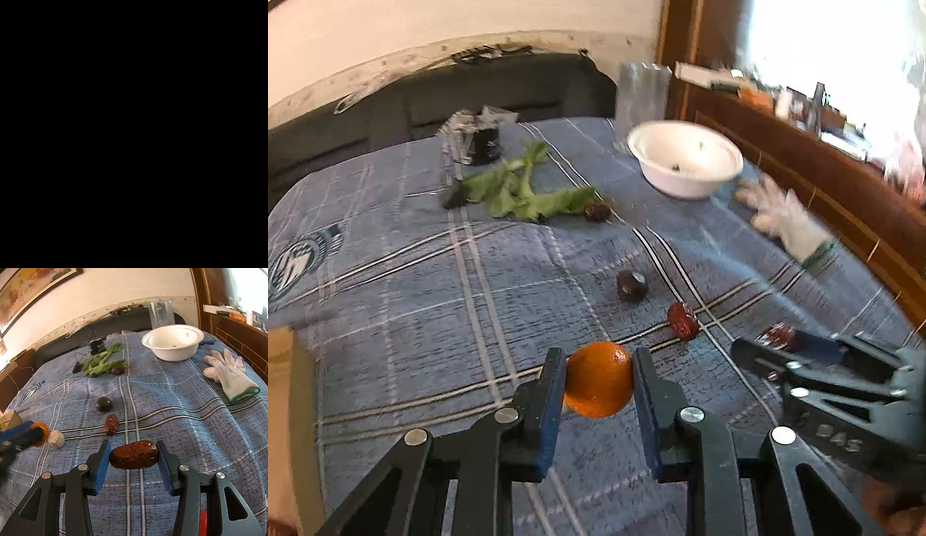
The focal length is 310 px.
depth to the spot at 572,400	12.2cm
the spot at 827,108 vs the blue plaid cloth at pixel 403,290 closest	The blue plaid cloth at pixel 403,290
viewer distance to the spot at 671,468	6.4cm
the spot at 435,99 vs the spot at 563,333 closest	The spot at 563,333
